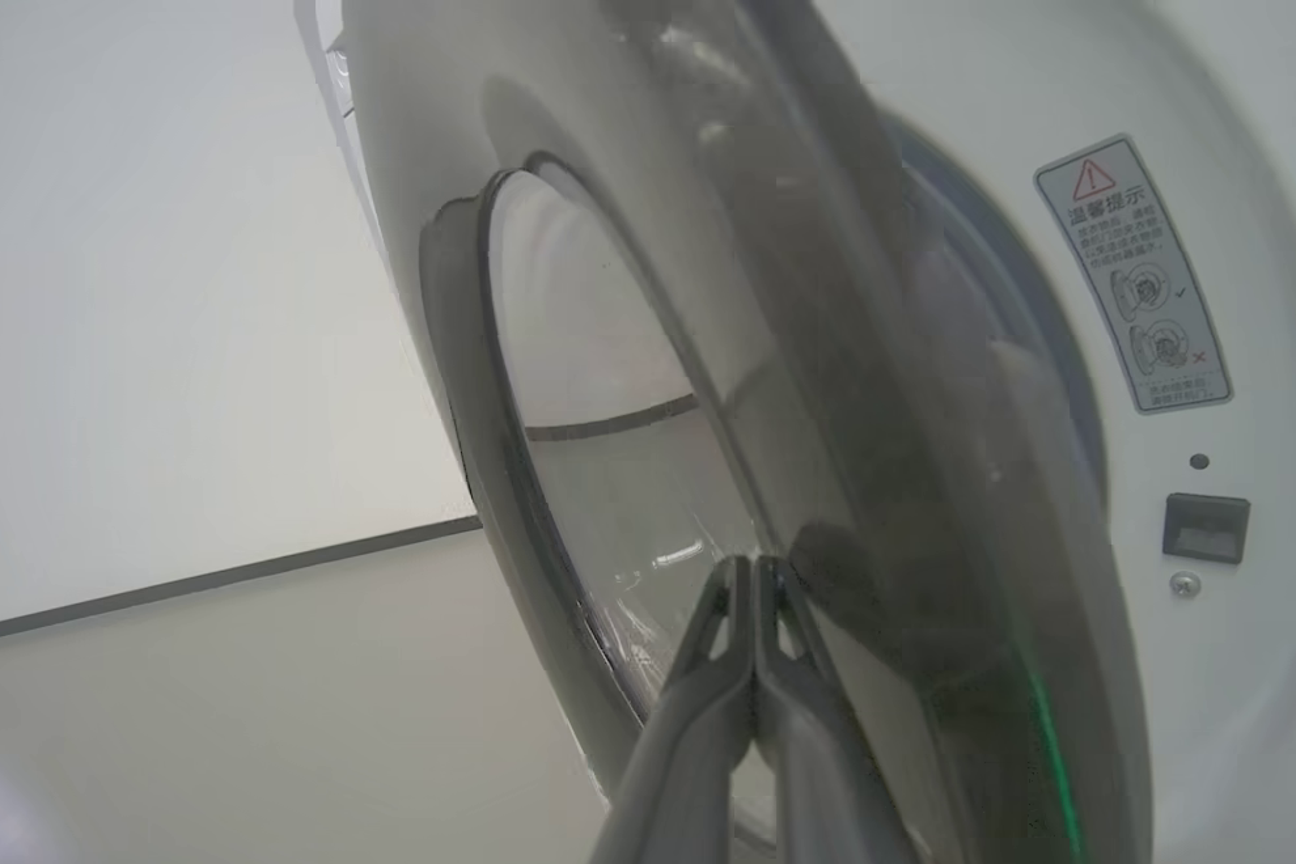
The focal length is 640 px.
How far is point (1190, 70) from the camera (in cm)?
14.1
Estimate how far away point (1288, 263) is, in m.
0.15
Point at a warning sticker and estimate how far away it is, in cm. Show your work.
Pixel: (1097, 187)
Edge pixels: (1081, 152), (1196, 406)
Size in the image = sqrt((1196 - 1081)**2 + (406 - 152)**2) = 279 px
Real size ~ 7.9 cm
Depth = focal length * real size / size in the image = 640 * 7.9 / 279 = 18.1 cm
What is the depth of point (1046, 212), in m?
0.19
